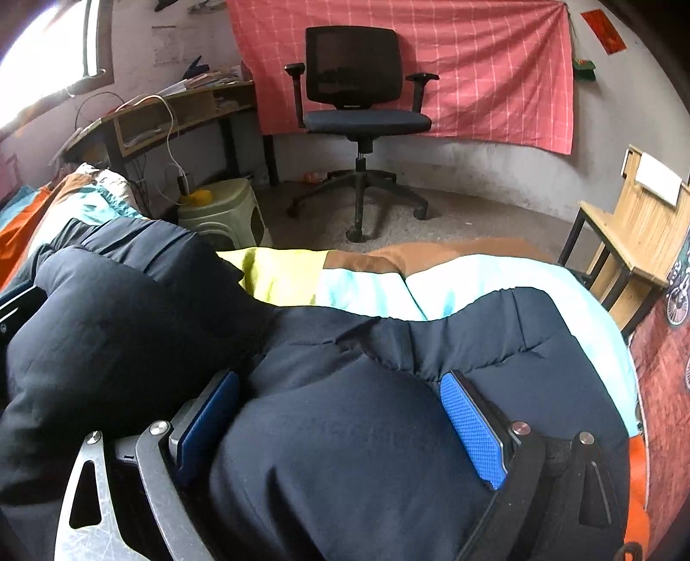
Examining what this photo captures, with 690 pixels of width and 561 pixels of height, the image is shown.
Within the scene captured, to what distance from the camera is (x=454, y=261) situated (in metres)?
0.214

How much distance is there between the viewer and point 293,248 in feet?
3.621

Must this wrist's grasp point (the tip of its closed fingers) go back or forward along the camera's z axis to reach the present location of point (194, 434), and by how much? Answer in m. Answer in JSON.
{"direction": "back", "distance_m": 0.060}

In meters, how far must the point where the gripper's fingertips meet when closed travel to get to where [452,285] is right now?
0.125

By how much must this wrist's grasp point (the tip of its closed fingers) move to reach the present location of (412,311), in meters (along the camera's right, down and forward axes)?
(0.055, -0.027, 0.073)

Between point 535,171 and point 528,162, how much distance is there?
0.255 ft

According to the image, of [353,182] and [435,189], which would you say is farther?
[435,189]

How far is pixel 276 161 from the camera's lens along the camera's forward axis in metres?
1.536

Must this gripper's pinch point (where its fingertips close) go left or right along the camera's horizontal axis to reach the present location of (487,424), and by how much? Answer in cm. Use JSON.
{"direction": "right", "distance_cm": 4.8}

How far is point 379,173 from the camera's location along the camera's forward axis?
1.290 metres

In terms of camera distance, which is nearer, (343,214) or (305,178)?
(343,214)

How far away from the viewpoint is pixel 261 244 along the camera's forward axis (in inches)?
36.51

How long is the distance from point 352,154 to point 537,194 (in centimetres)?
120.9

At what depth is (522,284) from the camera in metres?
0.184

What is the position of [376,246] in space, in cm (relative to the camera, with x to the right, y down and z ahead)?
(15.4, -22.6, 109.6)

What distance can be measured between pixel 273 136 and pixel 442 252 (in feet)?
5.300

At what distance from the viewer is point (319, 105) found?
1099 millimetres

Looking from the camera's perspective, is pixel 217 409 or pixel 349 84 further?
pixel 349 84

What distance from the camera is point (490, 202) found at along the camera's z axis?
1375mm

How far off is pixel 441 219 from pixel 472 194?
1.443 feet

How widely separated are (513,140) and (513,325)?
160.8 cm

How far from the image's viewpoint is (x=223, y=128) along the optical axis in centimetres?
132.7

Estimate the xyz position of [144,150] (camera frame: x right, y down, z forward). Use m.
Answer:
(-0.641, -0.489, 0.589)

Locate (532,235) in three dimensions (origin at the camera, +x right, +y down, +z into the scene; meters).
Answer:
(1.056, -0.355, 1.147)

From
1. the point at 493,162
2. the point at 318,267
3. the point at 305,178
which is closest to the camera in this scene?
the point at 318,267

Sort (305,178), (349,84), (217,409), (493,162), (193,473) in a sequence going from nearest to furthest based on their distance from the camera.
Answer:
(193,473) < (217,409) < (349,84) < (493,162) < (305,178)

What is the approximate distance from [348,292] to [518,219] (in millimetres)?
1532
